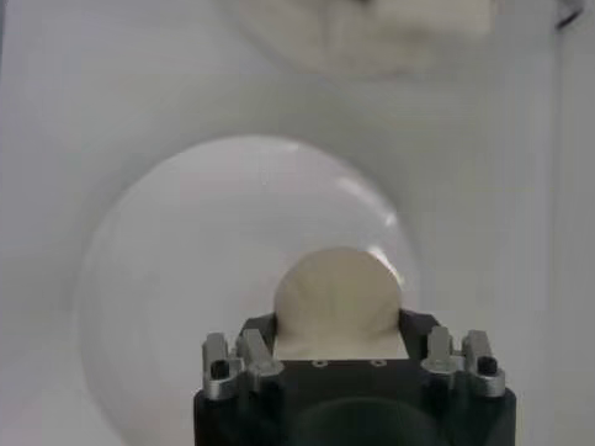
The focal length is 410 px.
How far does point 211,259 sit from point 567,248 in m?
0.417

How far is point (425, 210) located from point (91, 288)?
333 mm

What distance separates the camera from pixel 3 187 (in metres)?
0.352

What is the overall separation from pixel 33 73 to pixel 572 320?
2.006 feet

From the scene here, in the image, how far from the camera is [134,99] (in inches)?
14.93

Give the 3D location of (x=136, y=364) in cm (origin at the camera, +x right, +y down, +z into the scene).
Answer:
(-14.1, 12.4, 36.0)

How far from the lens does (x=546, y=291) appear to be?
47.1 cm

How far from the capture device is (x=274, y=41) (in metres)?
0.410

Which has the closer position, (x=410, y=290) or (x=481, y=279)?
(x=410, y=290)

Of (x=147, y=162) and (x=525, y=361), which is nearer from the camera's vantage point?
(x=147, y=162)

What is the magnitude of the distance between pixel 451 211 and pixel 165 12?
1.161 feet

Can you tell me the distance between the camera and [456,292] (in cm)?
44.2

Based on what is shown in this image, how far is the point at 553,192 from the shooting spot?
1.575 feet

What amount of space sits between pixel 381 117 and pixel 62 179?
31.2 centimetres

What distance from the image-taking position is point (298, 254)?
1.311 feet

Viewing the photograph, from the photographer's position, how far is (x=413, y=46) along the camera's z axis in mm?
447

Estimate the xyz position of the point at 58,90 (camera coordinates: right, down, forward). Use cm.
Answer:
(-20.8, -11.5, 36.5)

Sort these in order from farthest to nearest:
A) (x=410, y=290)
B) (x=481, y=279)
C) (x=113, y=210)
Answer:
(x=481, y=279), (x=410, y=290), (x=113, y=210)

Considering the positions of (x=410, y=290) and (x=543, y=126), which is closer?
(x=410, y=290)

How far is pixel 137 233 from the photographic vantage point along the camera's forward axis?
36.2 centimetres

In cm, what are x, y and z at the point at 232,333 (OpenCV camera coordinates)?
(-6.0, 10.3, 38.2)

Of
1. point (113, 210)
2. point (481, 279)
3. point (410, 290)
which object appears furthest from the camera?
point (481, 279)

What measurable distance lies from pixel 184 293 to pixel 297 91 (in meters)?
0.226
